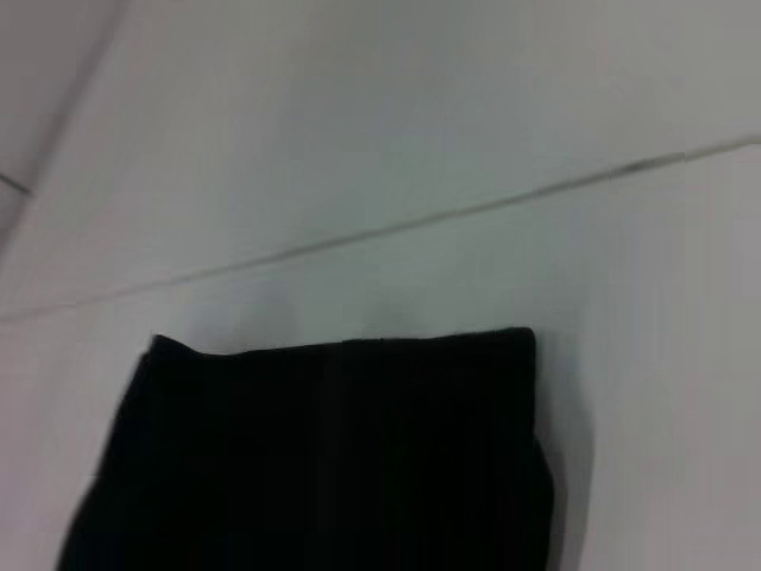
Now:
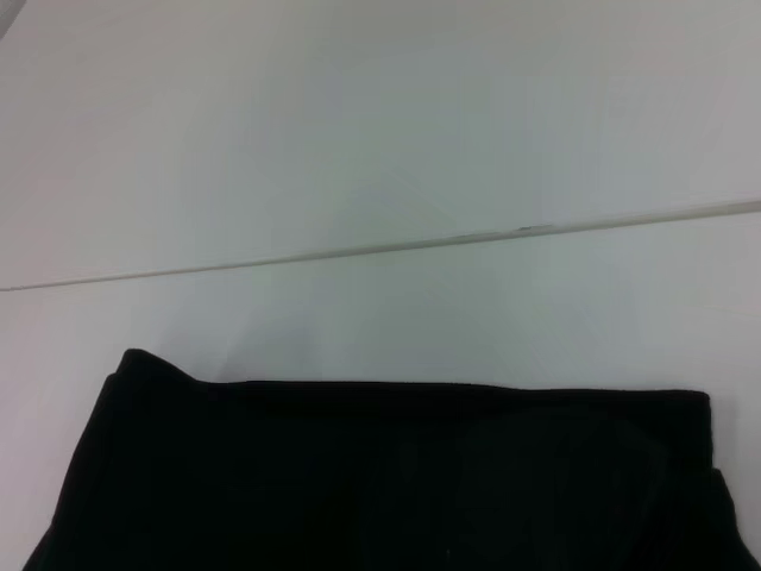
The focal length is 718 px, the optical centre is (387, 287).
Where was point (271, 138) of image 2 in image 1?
[265, 158]
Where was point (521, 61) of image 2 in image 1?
[440, 74]
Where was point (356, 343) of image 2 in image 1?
[318, 316]
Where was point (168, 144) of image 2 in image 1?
[194, 171]
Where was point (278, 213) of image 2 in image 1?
[270, 220]
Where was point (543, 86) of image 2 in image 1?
[454, 95]
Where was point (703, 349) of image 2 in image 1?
[536, 295]
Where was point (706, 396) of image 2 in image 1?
[530, 331]
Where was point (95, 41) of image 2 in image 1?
[141, 86]
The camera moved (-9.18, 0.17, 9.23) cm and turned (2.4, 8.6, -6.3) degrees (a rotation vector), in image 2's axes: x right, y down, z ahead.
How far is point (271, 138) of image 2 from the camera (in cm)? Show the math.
Match in image 1: (265, 158)
Lens distortion: small
Corrected for the turn = (265, 158) rotated by (-2.4, -8.6, 6.3) degrees = (166, 166)
Disparity in x = 166 − 271 = -105 px
Pixels from centre = 166 − 387 = -221 px
Depth = (focal length × move right − pixels from centre × move ahead) ÷ disparity = (718 × (-9.18) − (-221) × 9.23) ÷ (-105) = (-6591.24 − (-2039.83)) ÷ (-105) = -4551.41 ÷ (-105) = 43.3 cm
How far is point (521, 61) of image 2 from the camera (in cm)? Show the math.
Match in image 1: (440, 74)
Lens distortion: small
Corrected for the turn = (440, 74) rotated by (-2.4, -8.6, 6.3) degrees = (353, 108)
Disparity in x = 353 − 521 = -168 px
Pixels from centre = 353 − 387 = -34 px
Depth = (focal length × move right − pixels from centre × move ahead) ÷ disparity = (718 × (-9.18) − (-34) × 9.23) ÷ (-168) = (-6591.24 − (-313.82)) ÷ (-168) = -6277.42 ÷ (-168) = 37.4 cm
